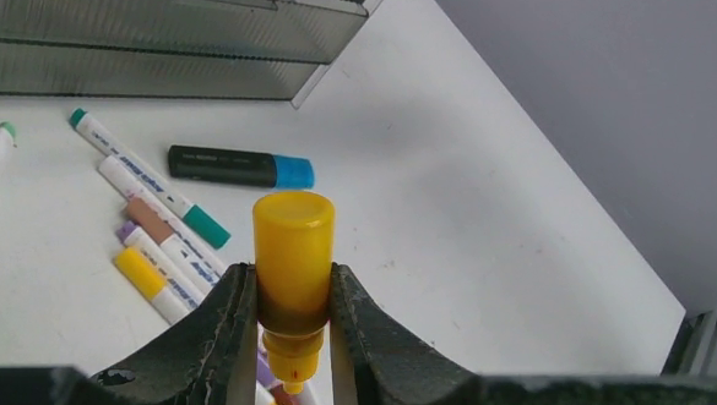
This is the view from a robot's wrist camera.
Relative to the camera, pixel (473,260) sits at a depth of 47.6 cm.
In the real scene, pixel (473,260) and the yellow marker at (294,245) are separated by 37.7 cm, point to point.
The yellow marker at (294,245) appears at a camera distance of 11.9 cm.
